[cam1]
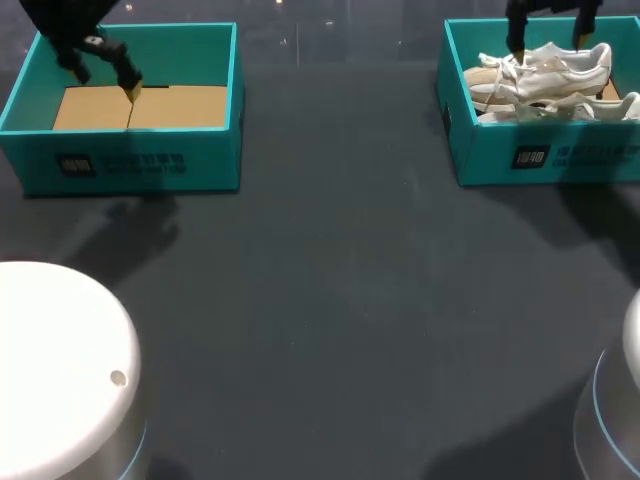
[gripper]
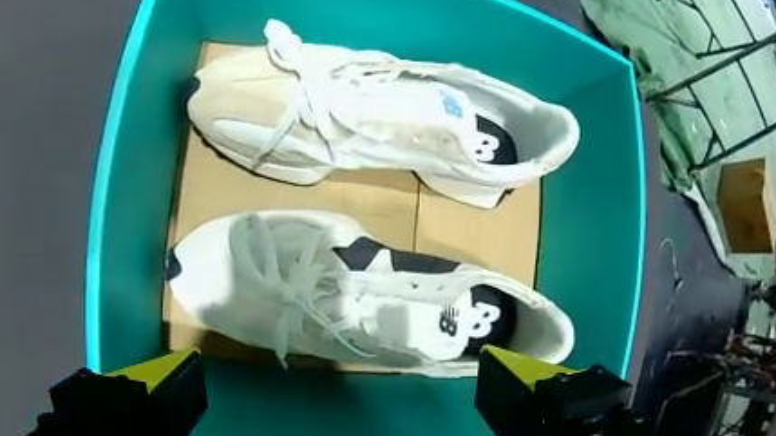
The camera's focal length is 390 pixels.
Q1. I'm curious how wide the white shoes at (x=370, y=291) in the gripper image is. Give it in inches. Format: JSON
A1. {"estimate_in": 3}

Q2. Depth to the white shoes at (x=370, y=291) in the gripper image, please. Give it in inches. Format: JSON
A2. {"estimate_in": 9}

